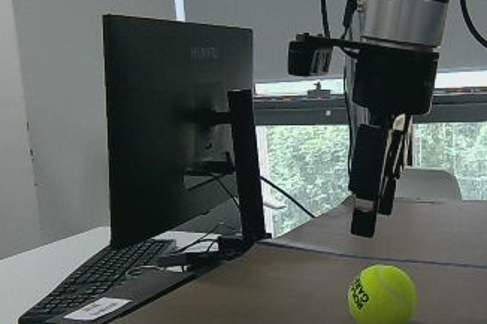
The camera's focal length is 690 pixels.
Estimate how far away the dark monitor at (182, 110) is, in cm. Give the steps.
Real size ≈ 31.2 cm
Endpoints: (179, 21), (186, 221)
Apparent size = √((186 − 179)² + (221 − 21)²) = 200 px
Distance from the camera = focal length × real size / apparent size = 690 × 31.2 / 200 = 107.6 cm
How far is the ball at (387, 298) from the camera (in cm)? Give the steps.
Real size ≈ 6.6 cm
Endpoints: (348, 298), (416, 298)
Apparent size = 416 − 348 = 68 px
Distance from the camera = focal length × real size / apparent size = 690 × 6.6 / 68 = 67.0 cm
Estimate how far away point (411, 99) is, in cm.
59.7
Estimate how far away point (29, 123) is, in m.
2.15
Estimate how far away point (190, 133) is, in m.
1.11
